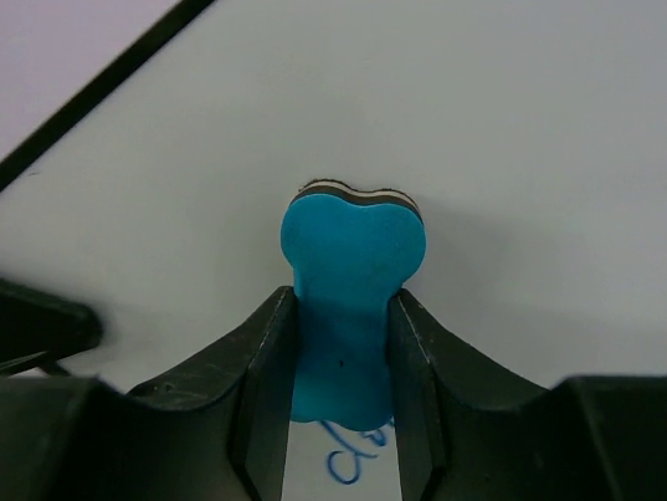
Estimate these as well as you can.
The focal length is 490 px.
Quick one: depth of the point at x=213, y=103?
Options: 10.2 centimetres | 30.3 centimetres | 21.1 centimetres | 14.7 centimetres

14.7 centimetres

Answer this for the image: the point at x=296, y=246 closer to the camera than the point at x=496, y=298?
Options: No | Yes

Yes

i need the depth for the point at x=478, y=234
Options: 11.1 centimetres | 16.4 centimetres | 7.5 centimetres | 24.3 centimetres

16.4 centimetres

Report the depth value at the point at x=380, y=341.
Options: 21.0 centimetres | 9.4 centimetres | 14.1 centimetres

14.1 centimetres

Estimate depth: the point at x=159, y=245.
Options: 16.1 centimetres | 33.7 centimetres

16.1 centimetres

